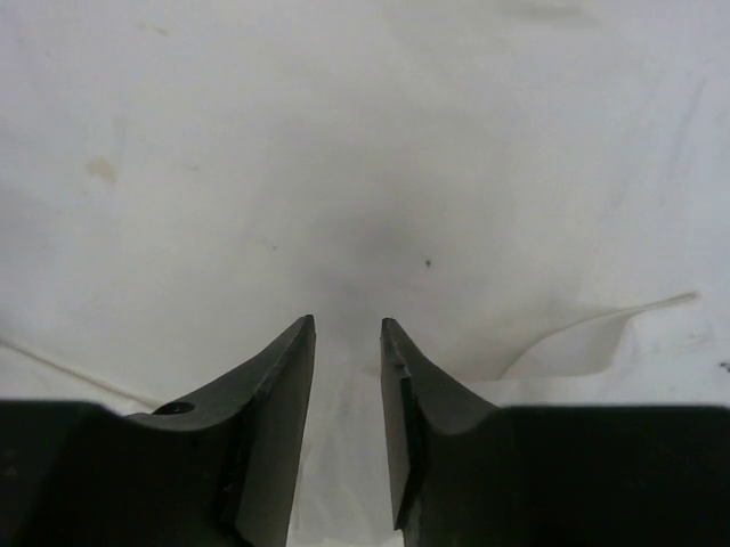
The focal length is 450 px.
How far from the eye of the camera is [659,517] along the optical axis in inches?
1.18

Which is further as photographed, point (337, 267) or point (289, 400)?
point (337, 267)

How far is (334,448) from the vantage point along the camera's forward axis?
0.689ft

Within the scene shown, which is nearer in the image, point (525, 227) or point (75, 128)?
point (525, 227)

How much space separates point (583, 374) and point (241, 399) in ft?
0.53

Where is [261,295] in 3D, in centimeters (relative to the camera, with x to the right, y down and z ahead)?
(-4.8, 0.7, 20.7)

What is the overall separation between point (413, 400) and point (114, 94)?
0.681 feet

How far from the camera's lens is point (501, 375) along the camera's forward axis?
0.643 ft

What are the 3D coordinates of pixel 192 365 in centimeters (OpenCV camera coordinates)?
(-8.4, 4.1, 21.6)

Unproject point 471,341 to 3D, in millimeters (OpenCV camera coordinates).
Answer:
(47, 27, 196)

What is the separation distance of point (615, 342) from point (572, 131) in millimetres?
90

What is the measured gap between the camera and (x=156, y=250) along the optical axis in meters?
0.21

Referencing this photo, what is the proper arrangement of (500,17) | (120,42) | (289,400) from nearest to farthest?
1. (289,400)
2. (500,17)
3. (120,42)

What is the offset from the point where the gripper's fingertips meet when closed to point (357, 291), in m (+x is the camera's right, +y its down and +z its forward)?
(0.003, -0.012, 0.051)

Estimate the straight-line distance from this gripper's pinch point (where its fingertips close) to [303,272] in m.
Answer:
0.06

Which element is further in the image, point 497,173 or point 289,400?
point 497,173

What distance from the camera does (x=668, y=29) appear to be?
173mm

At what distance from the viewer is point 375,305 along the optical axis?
0.20 m

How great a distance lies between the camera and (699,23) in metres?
0.17

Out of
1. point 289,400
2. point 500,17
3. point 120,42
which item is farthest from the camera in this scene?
point 120,42

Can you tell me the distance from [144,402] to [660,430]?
0.23 metres

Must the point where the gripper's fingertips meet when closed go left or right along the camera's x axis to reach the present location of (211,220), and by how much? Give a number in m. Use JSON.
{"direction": "left", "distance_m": 0.065}

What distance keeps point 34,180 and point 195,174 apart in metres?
0.09

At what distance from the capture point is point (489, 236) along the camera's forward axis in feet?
0.62

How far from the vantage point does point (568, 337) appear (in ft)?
0.62

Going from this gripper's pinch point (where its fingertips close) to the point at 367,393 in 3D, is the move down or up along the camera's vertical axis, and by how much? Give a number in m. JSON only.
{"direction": "down", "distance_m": 0.035}

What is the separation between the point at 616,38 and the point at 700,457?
0.20 metres
